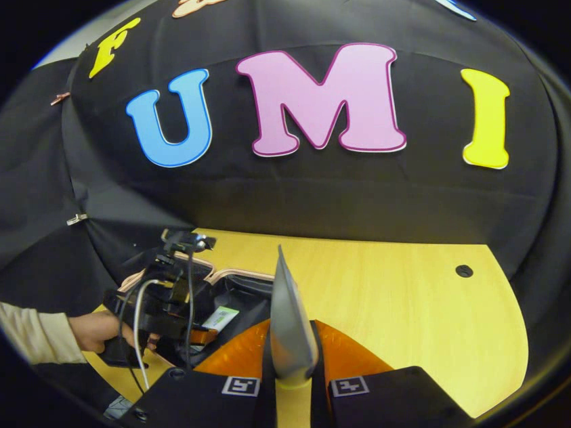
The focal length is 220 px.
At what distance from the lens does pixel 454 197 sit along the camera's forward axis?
0.454 meters

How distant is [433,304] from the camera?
369 mm

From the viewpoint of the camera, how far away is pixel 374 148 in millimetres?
451

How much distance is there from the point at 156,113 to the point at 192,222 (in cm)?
50.5

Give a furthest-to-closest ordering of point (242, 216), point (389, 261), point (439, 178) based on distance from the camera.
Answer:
point (242, 216) > point (389, 261) > point (439, 178)

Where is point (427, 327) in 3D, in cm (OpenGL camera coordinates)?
(29.3, -25.9, -31.8)

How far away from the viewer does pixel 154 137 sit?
546mm

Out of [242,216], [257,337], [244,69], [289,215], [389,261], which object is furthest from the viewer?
[242,216]

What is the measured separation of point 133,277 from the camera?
0.503 meters

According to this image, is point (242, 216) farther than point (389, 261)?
Yes

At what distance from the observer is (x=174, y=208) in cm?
76.3

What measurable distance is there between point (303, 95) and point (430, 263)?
0.590 m

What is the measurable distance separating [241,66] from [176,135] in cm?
28.4

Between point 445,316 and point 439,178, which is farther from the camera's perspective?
point 439,178

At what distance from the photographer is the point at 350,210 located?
1.909 feet

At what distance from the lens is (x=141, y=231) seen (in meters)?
0.790

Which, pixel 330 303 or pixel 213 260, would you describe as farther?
pixel 213 260

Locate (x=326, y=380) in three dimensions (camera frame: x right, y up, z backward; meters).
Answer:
(0.017, -0.076, -0.062)

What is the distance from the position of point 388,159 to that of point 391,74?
0.236 meters

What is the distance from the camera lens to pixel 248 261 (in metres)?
0.650

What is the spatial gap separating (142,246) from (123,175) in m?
0.368

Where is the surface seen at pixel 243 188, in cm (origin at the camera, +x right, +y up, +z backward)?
(-12.3, 8.6, -62.8)

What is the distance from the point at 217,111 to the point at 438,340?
2.547 ft
